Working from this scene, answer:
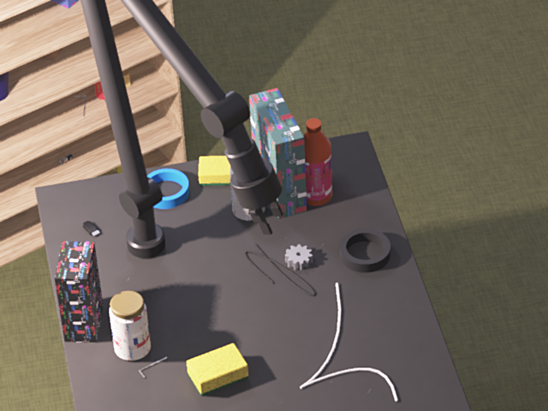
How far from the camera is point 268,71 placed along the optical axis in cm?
556.6

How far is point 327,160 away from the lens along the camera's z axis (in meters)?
4.037

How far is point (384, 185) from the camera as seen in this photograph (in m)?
4.144

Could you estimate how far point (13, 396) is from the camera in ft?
15.561

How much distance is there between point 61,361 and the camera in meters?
4.816

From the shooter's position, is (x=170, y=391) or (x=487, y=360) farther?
(x=487, y=360)

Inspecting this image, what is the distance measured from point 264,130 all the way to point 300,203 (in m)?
0.178

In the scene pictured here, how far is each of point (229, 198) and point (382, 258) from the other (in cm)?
37.2

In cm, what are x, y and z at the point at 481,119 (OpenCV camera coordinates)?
(55.8, -23.1, 539.0)

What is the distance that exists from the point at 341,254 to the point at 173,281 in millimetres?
337

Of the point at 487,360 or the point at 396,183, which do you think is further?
the point at 396,183

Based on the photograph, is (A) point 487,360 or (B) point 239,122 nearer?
(B) point 239,122

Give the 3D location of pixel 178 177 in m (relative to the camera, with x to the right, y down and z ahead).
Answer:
(-0.198, -0.058, 4.160)

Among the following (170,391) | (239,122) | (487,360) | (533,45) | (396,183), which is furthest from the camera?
(533,45)

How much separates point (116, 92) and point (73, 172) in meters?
1.322

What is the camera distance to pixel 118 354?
381.6 cm

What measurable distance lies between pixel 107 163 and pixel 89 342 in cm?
129.1

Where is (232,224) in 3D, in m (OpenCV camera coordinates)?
(-0.084, 0.039, 4.077)

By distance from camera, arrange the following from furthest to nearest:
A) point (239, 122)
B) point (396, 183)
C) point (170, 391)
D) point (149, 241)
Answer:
point (396, 183) → point (149, 241) → point (170, 391) → point (239, 122)

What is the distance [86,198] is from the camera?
4.150 metres

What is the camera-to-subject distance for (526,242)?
5.047 meters

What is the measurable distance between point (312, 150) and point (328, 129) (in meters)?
1.377

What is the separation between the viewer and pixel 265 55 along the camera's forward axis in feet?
18.431
